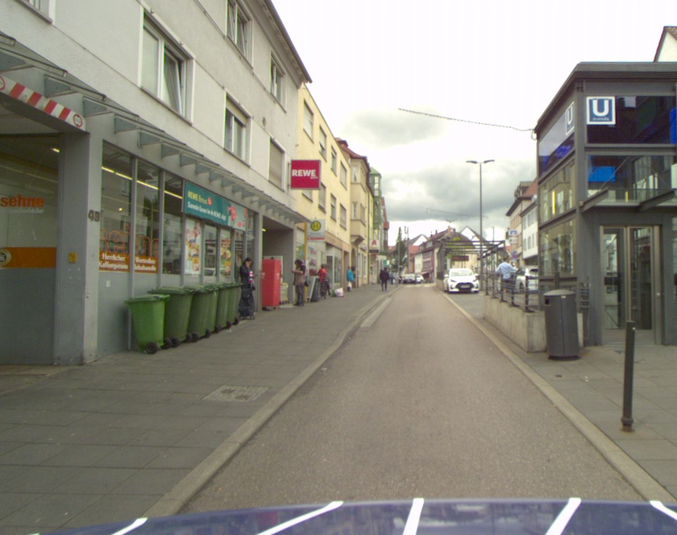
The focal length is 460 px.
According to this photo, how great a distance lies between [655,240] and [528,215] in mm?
48471

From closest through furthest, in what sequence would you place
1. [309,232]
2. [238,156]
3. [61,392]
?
1. [61,392]
2. [238,156]
3. [309,232]

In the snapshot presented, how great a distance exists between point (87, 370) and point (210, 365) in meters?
1.65

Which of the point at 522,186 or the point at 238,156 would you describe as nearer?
the point at 238,156

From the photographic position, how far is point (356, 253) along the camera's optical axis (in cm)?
3720

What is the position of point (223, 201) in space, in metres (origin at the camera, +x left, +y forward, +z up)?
(2.67, 12.14, 1.63)

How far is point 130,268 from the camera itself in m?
8.66

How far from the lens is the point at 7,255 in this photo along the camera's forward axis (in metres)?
8.45

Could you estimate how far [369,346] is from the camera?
9887 millimetres

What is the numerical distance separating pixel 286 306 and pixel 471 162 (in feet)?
54.2

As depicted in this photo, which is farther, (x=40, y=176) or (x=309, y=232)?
(x=309, y=232)

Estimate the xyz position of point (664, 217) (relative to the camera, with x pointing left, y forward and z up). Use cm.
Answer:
(-563, 708, 86)

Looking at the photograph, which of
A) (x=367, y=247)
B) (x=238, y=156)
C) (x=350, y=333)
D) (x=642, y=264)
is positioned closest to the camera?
(x=642, y=264)

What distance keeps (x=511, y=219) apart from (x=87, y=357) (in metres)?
68.9

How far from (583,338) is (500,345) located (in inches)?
72.4

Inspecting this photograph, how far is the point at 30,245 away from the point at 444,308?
12.9 m

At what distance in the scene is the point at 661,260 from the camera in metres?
7.14

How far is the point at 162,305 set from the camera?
843 cm

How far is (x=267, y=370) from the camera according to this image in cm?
767

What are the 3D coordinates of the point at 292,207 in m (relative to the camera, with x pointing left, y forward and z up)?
(1.54, 18.11, 2.26)

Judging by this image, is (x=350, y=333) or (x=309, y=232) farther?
(x=309, y=232)

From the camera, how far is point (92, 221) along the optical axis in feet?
25.0

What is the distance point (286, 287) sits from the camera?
1775cm
